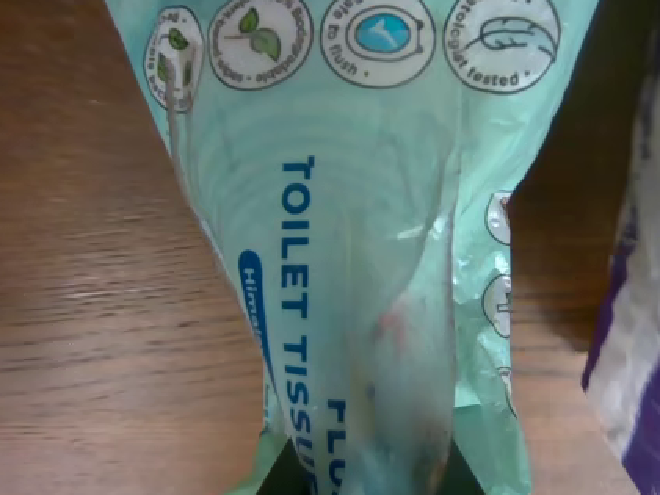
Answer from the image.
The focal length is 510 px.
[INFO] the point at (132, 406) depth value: 176mm
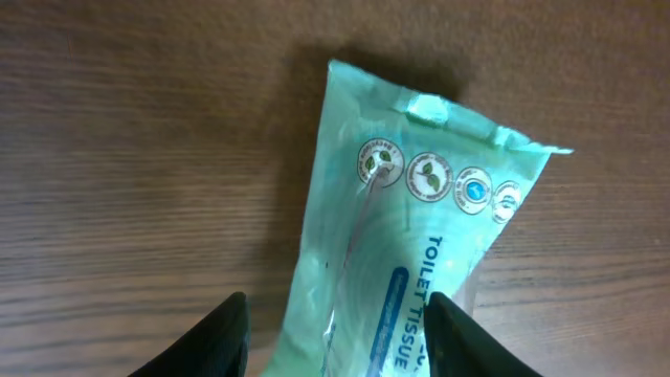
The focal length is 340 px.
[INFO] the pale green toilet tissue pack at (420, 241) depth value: 96mm
